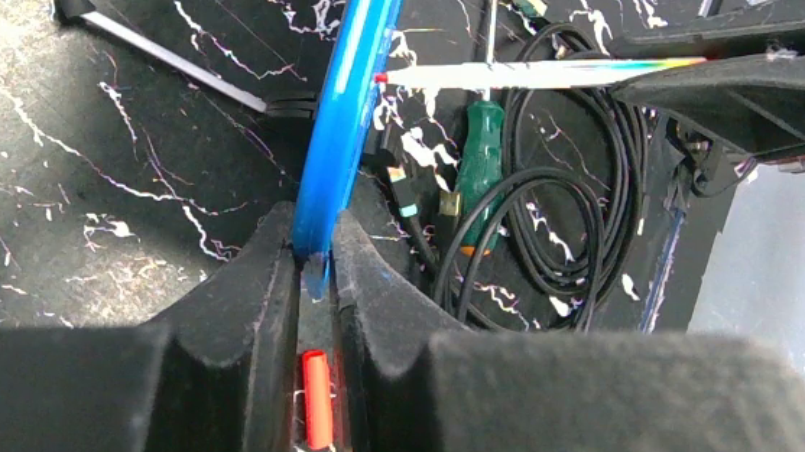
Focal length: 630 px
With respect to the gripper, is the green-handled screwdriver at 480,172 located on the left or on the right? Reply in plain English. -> Hmm, right.
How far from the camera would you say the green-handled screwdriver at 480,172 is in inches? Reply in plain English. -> The depth is 13.7 inches.
